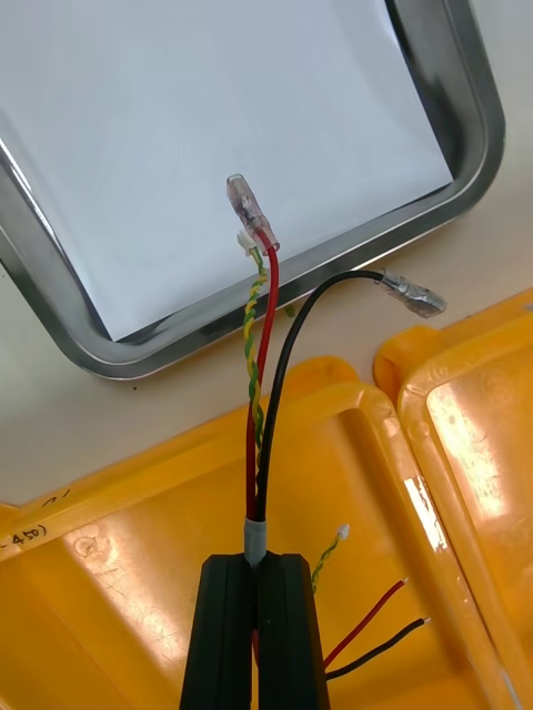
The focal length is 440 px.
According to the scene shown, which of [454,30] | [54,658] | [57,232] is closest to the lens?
[454,30]

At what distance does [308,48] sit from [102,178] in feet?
0.425

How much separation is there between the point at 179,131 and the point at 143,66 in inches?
1.41

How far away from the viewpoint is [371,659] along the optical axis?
0.359m

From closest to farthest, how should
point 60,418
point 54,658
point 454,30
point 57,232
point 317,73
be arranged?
point 454,30 → point 317,73 → point 57,232 → point 60,418 → point 54,658

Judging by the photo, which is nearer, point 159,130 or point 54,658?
point 159,130

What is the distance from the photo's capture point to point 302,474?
0.303 m

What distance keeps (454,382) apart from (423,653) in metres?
0.242

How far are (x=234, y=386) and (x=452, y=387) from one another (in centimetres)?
14.3

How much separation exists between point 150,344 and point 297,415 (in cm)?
9.6

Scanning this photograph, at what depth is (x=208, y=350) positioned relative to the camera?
0.908ft

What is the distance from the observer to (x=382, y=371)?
278 mm

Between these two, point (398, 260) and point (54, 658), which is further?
point (54, 658)

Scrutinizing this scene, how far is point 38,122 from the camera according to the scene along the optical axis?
0.765 feet

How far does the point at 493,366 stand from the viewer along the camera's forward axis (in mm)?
285

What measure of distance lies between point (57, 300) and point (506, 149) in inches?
10.54

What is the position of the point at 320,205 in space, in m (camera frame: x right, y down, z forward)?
(0.036, -0.085, 0.248)

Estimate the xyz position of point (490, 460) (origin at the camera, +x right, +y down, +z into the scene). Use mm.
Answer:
(164, 75, 305)

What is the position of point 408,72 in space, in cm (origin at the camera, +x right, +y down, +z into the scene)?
(8.0, -15.0, 23.0)

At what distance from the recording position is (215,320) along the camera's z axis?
0.783 ft

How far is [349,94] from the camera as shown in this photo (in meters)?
0.233

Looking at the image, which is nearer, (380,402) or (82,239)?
(380,402)

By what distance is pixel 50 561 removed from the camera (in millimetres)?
318
